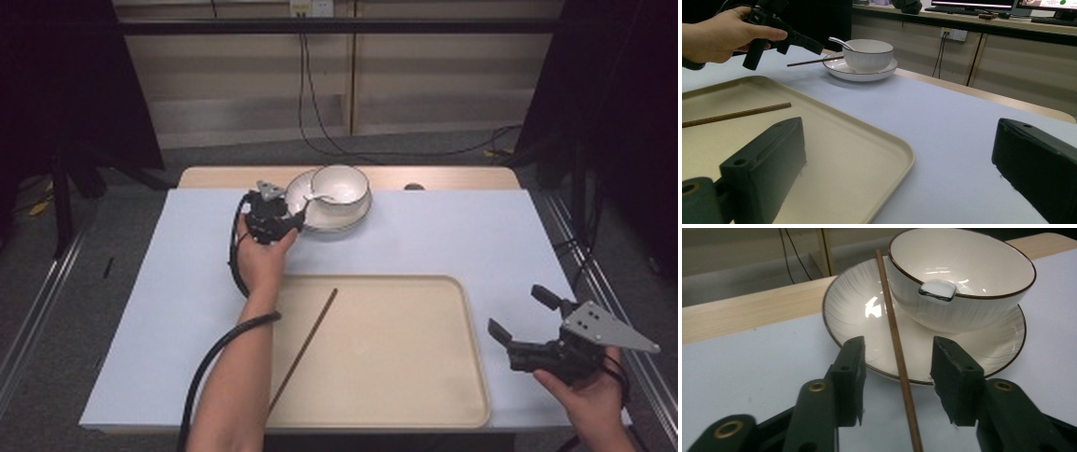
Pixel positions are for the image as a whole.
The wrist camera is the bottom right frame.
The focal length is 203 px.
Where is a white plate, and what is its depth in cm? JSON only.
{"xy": [853, 306], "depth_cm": 20.9}
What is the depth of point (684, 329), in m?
0.225
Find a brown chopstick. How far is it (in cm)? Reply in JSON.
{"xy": [893, 326], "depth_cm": 15.6}
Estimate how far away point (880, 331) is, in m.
0.194
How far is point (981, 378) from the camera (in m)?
0.071
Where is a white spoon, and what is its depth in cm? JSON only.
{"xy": [938, 290], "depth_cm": 10.3}
